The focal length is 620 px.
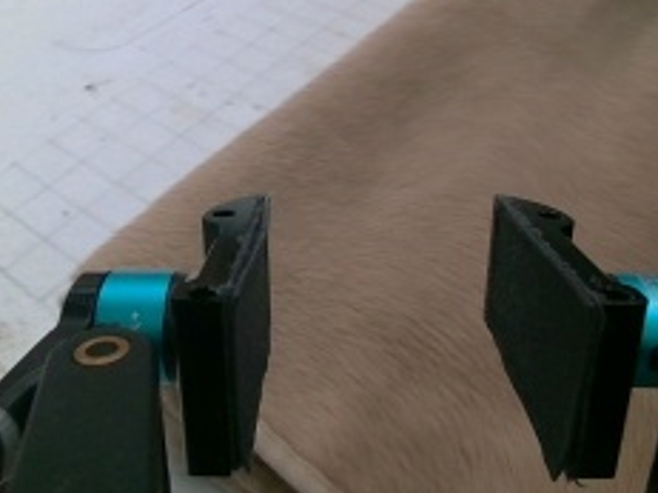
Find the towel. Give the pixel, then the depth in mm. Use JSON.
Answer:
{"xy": [517, 146], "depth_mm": 272}

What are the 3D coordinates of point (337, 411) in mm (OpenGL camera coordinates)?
(2, -50, -189)

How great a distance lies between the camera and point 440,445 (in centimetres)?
18.8

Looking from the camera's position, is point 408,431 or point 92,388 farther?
point 408,431

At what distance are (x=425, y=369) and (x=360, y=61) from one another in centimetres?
15.7

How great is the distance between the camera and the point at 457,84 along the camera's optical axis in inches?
11.60

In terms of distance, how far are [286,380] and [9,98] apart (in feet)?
0.718

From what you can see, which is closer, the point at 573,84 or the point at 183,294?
the point at 183,294

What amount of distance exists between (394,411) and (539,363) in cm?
11.0

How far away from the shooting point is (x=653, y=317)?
0.253 ft

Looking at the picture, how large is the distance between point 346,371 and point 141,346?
134 millimetres

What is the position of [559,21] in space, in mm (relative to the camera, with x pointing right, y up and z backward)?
(127, 124, -336)

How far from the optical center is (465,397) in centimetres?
19.7

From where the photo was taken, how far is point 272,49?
33.9cm

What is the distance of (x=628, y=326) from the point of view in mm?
72

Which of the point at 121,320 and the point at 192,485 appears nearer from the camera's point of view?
the point at 121,320

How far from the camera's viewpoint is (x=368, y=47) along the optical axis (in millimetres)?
301

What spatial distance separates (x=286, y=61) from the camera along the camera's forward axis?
13.02 inches
